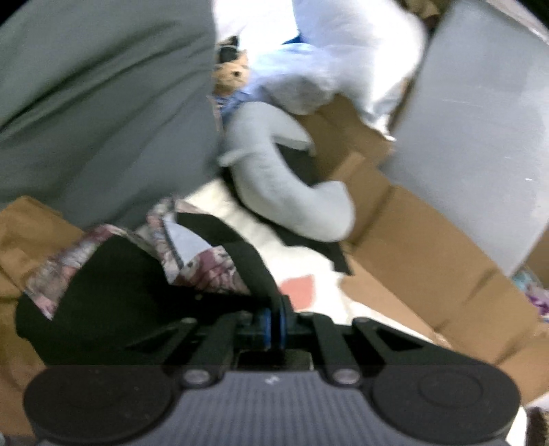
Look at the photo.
Query: Let me check the distance from the point at [360, 192] to the point at [62, 189].
A) 56.7 cm
B) 90.4 cm
C) 35.5 cm
Result: A) 56.7 cm
Query: Which is the more distant of the point at [313, 285] and the point at [360, 192]?
A) the point at [313, 285]
B) the point at [360, 192]
Result: B) the point at [360, 192]
Query: Estimate the camera's range to the point at [476, 296].
A) 85.8 cm
B) 39.7 cm
Result: B) 39.7 cm
